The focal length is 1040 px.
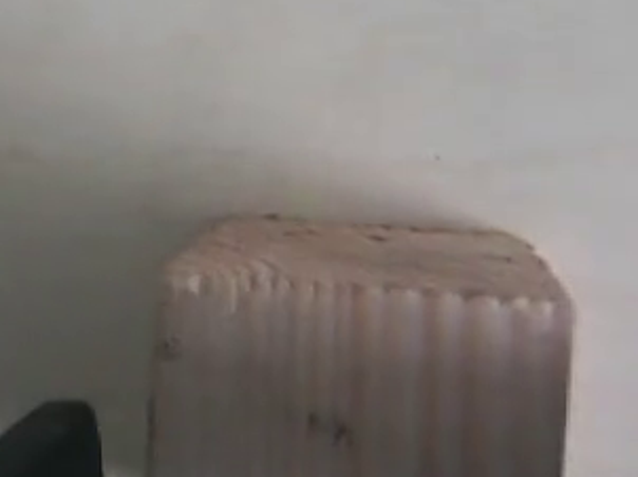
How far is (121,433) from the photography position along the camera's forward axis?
179 mm

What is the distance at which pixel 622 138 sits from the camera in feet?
0.539

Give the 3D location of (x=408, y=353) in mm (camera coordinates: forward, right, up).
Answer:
(121, 10, -13)

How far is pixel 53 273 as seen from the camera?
175 mm

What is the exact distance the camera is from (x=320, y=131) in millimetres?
168

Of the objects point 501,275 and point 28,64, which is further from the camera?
point 28,64

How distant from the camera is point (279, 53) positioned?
16.7 centimetres

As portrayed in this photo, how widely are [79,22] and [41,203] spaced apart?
3.0 cm

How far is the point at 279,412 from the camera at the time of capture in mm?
123

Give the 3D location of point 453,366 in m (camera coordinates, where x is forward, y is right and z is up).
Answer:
(0.121, 0.016, -0.015)

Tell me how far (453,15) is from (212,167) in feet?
0.151

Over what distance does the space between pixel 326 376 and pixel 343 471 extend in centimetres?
1.1

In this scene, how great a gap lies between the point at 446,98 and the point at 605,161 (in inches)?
1.09

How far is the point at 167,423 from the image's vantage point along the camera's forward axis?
0.125 metres

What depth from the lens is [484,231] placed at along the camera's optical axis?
0.552 feet

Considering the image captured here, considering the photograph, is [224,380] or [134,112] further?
[134,112]

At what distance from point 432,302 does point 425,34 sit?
59 millimetres

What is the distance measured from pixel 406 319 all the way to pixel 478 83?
5.8 cm

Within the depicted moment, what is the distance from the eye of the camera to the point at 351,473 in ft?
0.406

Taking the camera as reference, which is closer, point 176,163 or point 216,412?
point 216,412

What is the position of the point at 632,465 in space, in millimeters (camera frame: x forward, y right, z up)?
(172, 52, -38)
